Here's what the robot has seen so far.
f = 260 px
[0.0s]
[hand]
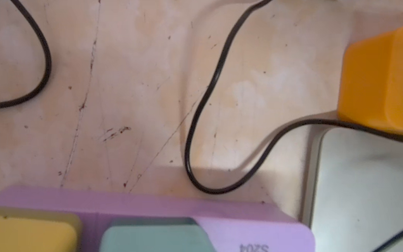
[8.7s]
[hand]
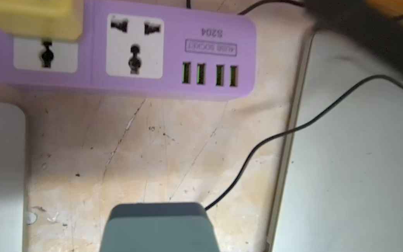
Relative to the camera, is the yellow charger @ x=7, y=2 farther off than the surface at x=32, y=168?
nope

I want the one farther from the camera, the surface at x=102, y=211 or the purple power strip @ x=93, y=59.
Farther: the surface at x=102, y=211

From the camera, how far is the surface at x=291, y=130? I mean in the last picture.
Depth: 0.210 metres.

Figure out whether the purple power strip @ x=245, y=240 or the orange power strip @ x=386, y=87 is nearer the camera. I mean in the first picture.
Closer: the purple power strip

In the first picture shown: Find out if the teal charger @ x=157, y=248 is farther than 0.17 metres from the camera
nope

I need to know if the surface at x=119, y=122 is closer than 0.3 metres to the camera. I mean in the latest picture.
yep

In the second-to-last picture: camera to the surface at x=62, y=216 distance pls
Roughly 0.097 metres.

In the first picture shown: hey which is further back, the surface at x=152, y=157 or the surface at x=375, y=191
The farther one is the surface at x=375, y=191.

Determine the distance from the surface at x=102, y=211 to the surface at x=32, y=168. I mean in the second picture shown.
It comes to 0.054 metres.

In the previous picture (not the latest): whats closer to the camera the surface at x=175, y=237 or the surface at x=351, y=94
The surface at x=175, y=237 is in front.

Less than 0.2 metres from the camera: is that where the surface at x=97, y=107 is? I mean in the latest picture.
yep

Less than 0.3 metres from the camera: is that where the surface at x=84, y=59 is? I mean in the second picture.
yep

